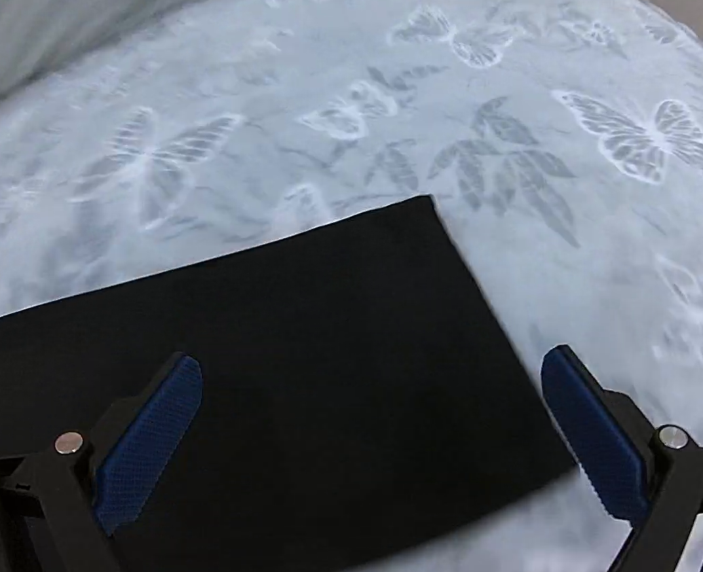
(1) For this image, is point (617,384) less than 2.7 inches away from the camera?
Solution: No.
(2) Is point (640,85) more remote from the camera than point (287,279)?
Solution: Yes.
(3) Which of point (216,303) or point (438,88) is the shorter distance from the camera?
Solution: Point (216,303).
(4) Relative to the camera, is point (309,325) nearer than point (630,484)?
Solution: No.
